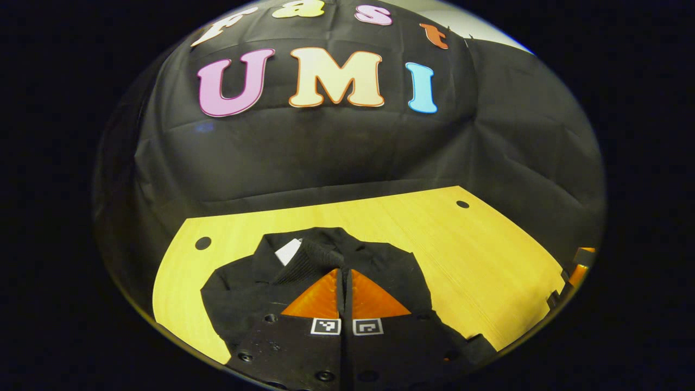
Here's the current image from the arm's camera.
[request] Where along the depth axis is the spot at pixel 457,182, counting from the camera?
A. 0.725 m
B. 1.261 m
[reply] A
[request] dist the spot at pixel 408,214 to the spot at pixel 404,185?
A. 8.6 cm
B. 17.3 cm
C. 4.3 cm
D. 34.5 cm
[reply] D
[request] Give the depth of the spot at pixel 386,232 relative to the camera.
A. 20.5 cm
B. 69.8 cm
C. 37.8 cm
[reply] C
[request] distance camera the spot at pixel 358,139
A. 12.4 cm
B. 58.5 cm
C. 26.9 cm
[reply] B
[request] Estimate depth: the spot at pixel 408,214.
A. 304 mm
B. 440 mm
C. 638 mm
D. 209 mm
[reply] B
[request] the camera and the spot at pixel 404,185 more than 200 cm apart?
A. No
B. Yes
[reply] A
